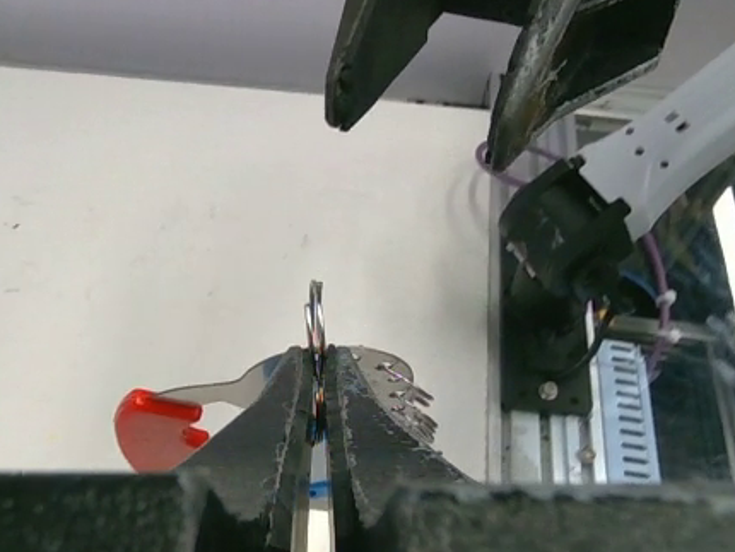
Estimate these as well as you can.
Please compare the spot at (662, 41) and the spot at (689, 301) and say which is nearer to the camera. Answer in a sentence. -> In the comparison between the spot at (662, 41) and the spot at (689, 301), the closer to the camera is the spot at (662, 41).
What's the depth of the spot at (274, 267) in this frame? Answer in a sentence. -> The depth of the spot at (274, 267) is 59.5 cm.
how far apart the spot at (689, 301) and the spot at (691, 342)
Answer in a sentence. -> A straight line from the spot at (689, 301) to the spot at (691, 342) would be 4.3 cm long.
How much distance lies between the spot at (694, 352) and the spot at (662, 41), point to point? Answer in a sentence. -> The spot at (662, 41) lies at a distance from the spot at (694, 352) of about 45.4 cm.
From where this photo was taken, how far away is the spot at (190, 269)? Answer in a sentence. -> The z-distance from the camera to the spot at (190, 269) is 58.9 cm.
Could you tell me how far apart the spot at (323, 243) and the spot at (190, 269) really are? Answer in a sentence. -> The real-world distance between the spot at (323, 243) and the spot at (190, 269) is approximately 12.2 cm.
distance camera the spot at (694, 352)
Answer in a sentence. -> The image puts the spot at (694, 352) at a depth of 56.9 cm.
